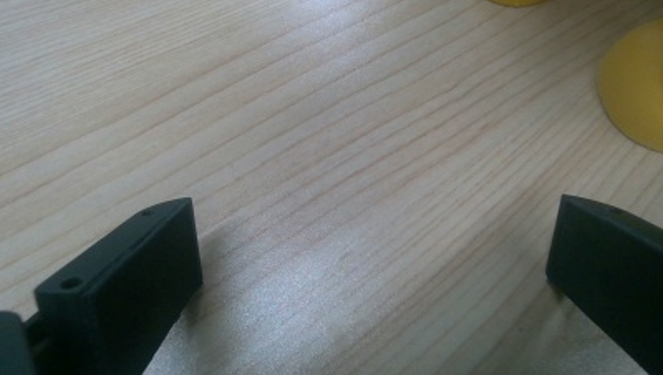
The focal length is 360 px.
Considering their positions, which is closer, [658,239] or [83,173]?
[658,239]

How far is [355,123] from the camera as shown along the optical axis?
0.390 feet

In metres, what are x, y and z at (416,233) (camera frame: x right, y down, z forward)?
(0.024, 0.013, 0.102)

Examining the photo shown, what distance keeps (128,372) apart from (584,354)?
0.334 ft

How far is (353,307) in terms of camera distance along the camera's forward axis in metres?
0.09

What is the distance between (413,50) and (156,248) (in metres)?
0.11

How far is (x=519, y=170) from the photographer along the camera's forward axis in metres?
0.11

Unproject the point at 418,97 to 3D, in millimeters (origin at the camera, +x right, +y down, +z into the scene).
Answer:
(30, -31, 123)

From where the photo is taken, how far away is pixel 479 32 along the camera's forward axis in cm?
13.6

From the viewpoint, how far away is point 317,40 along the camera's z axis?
0.445 feet

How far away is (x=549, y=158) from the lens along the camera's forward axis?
11.2 cm

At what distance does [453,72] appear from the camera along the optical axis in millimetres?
128

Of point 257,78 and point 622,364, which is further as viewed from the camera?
point 257,78

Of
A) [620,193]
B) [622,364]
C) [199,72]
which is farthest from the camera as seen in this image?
[199,72]

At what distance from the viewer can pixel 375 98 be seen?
123 mm

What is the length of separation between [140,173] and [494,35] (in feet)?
0.44

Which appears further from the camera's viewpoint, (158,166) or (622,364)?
(158,166)

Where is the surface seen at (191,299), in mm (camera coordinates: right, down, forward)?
(-37, 30, 95)

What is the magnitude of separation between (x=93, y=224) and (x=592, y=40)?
0.598 ft

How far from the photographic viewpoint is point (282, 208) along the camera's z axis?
106 millimetres

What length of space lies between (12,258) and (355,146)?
0.340 ft

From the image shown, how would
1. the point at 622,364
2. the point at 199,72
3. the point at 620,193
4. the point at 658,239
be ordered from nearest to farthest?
1. the point at 658,239
2. the point at 622,364
3. the point at 620,193
4. the point at 199,72

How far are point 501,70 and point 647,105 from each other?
0.143 feet
